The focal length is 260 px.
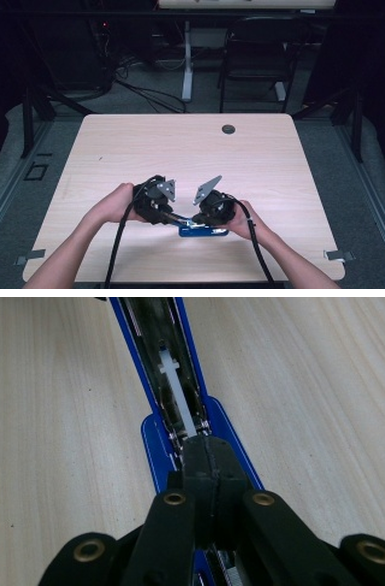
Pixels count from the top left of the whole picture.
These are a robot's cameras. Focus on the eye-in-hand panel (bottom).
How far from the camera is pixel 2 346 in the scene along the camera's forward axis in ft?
0.589

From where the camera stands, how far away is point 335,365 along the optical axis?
16.5 cm

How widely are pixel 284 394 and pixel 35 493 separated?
158 mm

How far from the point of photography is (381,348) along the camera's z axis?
0.548 feet

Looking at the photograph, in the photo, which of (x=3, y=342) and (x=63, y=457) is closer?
(x=63, y=457)

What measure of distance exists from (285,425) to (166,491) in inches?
4.12

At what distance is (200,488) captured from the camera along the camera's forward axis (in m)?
0.075

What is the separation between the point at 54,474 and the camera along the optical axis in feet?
0.493

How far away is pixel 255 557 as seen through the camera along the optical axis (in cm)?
6.5

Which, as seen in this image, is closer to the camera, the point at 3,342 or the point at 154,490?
the point at 154,490

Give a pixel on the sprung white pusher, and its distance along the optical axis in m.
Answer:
(179, 397), 0.093 m

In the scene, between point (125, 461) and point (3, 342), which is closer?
point (125, 461)

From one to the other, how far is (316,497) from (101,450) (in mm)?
123

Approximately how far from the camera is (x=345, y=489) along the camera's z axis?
142 millimetres

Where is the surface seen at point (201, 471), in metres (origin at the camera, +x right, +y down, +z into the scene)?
(0.003, 0.009, 0.078)

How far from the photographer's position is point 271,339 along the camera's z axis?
173 millimetres

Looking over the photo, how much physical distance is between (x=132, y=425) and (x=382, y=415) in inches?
5.73

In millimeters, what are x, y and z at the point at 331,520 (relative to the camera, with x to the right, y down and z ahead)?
(72, 41, 137)
